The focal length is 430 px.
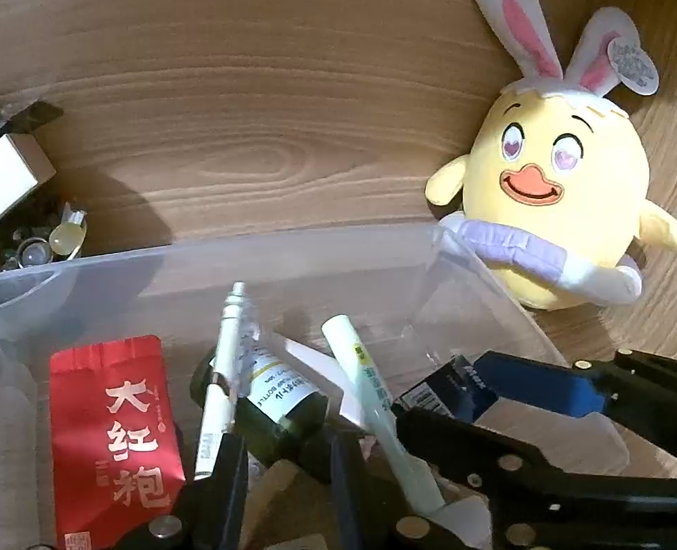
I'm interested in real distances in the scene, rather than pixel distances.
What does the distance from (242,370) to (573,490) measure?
13.2 centimetres

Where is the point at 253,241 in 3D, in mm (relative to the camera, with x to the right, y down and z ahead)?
(-39, -16, 193)

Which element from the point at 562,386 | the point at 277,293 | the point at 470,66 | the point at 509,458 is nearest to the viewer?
the point at 509,458

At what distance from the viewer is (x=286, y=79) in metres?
0.27

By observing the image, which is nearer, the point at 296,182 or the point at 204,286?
the point at 204,286

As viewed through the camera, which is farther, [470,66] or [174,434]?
[470,66]

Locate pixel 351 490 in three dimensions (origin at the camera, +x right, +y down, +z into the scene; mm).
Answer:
(4, 48, 87)

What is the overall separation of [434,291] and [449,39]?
204 millimetres

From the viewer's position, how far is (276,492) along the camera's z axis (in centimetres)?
14.8

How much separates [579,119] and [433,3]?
134mm

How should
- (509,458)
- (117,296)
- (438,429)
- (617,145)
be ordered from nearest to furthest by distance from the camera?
1. (509,458)
2. (438,429)
3. (117,296)
4. (617,145)

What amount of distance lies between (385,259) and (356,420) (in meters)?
0.09

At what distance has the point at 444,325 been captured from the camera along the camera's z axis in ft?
0.82

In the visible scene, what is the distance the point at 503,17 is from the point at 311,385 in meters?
0.30

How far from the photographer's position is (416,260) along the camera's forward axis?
9.85 inches

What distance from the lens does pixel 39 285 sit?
154mm

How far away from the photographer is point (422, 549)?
0.07 m

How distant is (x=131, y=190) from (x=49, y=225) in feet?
0.24

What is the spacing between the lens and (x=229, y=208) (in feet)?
1.02

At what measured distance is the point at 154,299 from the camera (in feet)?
0.61

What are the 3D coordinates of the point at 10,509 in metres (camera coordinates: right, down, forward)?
(-0.134, 0.092, 0.115)

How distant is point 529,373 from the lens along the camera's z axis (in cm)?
16.0

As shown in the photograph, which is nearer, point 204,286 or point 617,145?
point 204,286
